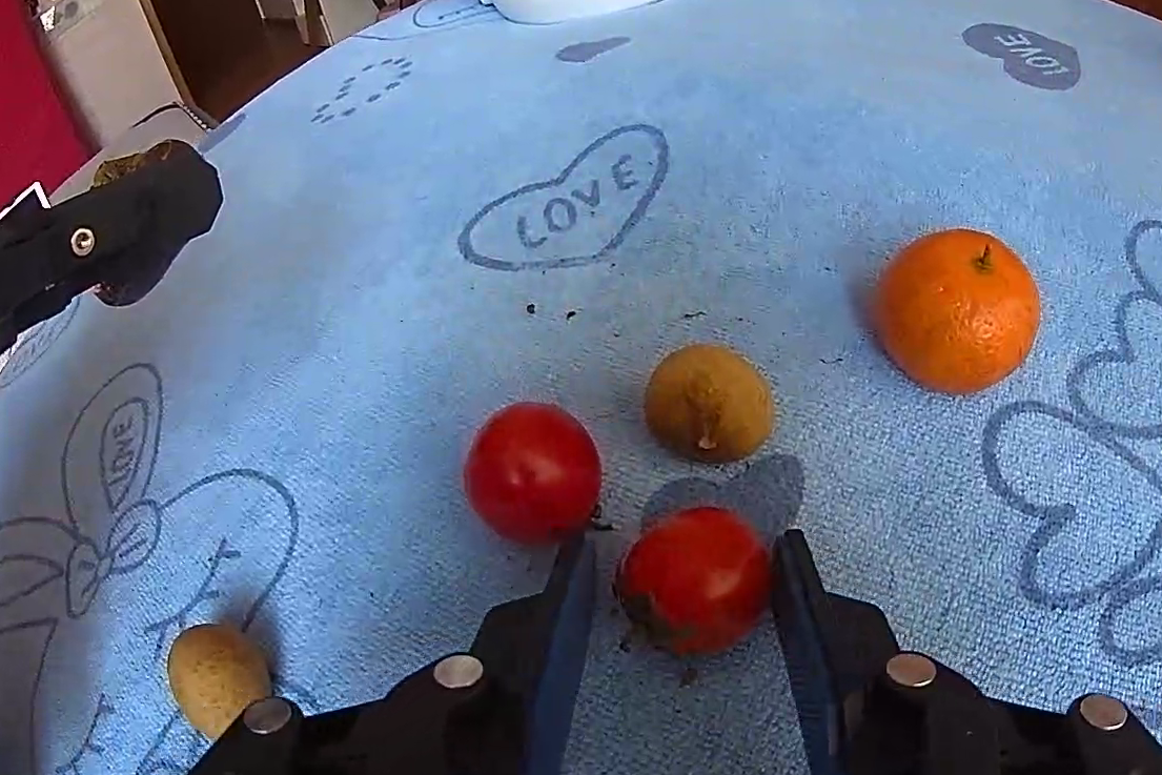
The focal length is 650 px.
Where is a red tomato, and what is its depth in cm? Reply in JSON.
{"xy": [530, 470], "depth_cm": 12.4}
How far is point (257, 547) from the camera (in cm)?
14.2
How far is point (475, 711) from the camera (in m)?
0.072
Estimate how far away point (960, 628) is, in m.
0.114
